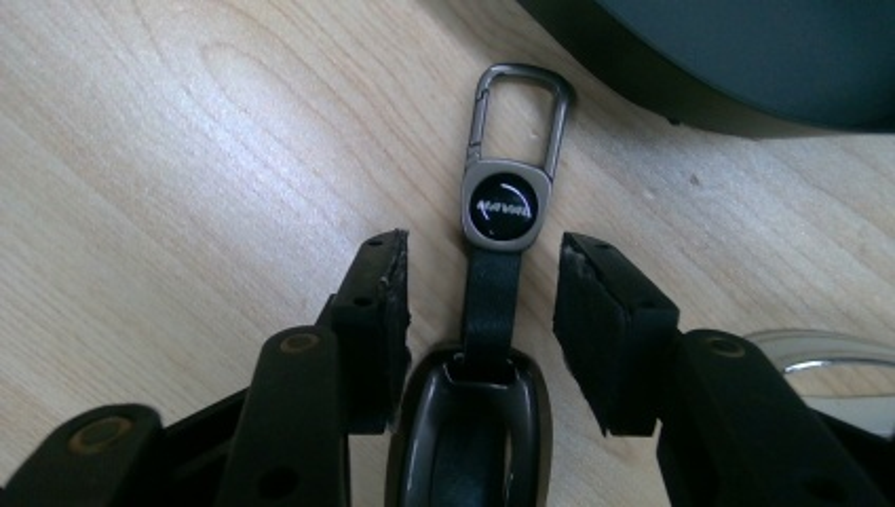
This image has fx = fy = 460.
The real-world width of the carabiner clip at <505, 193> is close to 22 millimeters.
